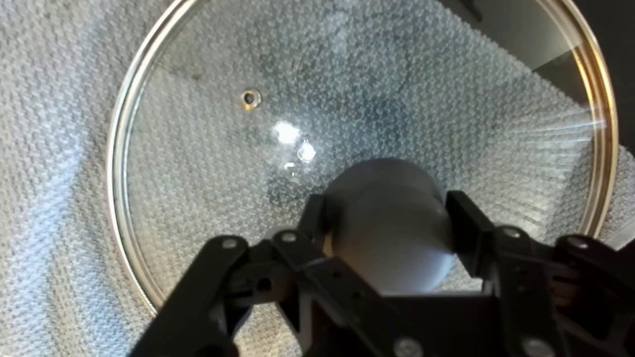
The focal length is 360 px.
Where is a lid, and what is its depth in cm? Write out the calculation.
Pixel: (283, 89)
Edges: (108, 165), (608, 79)
Size in the image = √((608 - 108)² + (165 - 79)²) = 507 px
Actual size ≈ 25.8 cm
Depth = focal length · actual size / size in the image = 360 · 25.8 / 507 = 18.3 cm
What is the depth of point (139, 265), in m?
0.20
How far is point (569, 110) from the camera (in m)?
0.20
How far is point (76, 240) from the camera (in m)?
0.20
